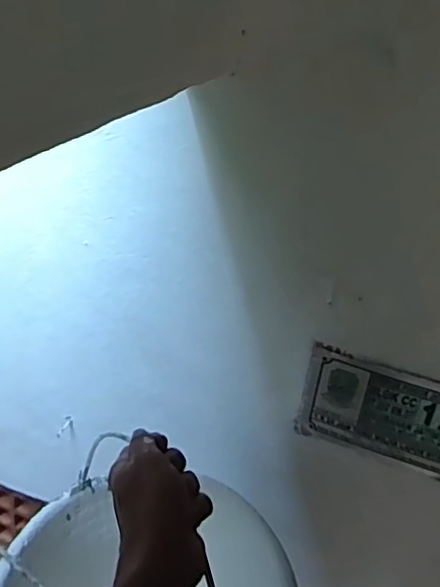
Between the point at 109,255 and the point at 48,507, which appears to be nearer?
the point at 48,507

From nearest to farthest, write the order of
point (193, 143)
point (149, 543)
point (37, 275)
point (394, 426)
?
point (149, 543)
point (193, 143)
point (394, 426)
point (37, 275)

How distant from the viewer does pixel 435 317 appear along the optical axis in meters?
0.815

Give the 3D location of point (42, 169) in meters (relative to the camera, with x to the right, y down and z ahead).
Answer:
(-0.278, -0.194, 0.881)

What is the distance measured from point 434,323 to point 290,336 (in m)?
0.204

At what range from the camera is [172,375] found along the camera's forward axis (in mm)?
980

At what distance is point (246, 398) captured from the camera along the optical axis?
0.950m

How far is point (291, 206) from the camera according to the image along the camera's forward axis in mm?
816

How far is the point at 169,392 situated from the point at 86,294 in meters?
0.215

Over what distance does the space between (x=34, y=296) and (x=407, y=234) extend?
24.79 inches

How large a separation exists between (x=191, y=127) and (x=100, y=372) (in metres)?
0.478

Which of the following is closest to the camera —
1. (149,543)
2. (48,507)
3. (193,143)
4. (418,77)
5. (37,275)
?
(149,543)

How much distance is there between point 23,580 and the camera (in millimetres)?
601

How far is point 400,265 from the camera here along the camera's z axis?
32.04 inches

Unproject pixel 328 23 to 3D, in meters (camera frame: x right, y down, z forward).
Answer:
(0.145, -0.361, 0.738)

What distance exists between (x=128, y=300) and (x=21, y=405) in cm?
38.0

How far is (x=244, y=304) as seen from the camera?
885mm

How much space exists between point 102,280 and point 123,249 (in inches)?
3.07

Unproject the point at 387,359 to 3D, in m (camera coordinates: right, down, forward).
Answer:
(0.241, 0.093, 0.858)

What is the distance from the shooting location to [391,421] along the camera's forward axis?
35.16 inches

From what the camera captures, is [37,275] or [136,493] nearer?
[136,493]

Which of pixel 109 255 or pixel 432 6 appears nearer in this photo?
pixel 432 6

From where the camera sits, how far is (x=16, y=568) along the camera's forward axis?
1.963 feet
